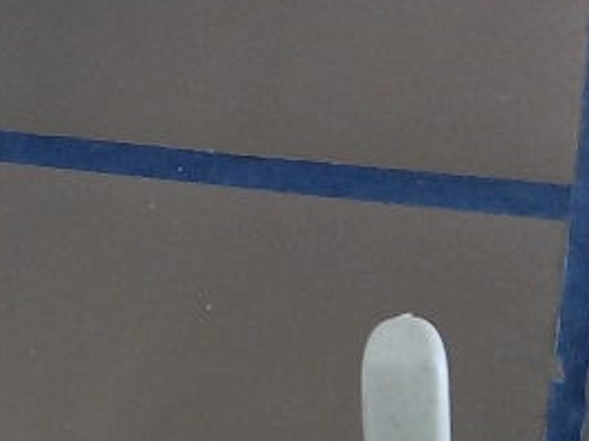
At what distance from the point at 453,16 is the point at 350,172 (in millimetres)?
53

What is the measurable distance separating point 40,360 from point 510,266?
13.6cm

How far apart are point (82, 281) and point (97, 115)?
5.1 centimetres

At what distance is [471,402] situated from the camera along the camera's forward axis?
0.872 feet

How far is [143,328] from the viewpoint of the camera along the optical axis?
0.945 ft

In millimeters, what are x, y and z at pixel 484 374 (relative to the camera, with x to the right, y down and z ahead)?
(50, 40, 267)

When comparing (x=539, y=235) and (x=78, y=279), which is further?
(x=78, y=279)

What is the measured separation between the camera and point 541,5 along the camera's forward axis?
0.288m

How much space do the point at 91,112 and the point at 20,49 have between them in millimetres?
33

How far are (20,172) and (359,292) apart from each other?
11.0 centimetres

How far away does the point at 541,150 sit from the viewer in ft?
0.913

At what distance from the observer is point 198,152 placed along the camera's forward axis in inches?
11.71

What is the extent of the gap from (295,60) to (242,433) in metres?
0.108

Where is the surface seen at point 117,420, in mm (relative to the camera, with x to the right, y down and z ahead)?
(-50, 57, 283)

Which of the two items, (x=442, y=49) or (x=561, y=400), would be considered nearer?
(x=561, y=400)

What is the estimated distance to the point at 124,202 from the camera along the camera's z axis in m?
0.298

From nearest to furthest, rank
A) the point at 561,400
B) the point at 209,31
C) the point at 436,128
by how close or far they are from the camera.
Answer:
the point at 561,400
the point at 436,128
the point at 209,31

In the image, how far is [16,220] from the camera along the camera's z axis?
304 millimetres

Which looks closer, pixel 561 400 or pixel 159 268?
pixel 561 400

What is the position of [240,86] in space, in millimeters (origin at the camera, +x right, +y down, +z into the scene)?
(-16, -39, 300)

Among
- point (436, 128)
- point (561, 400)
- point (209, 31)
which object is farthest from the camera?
point (209, 31)

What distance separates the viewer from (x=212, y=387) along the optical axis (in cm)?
28.0

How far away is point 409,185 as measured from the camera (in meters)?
0.283
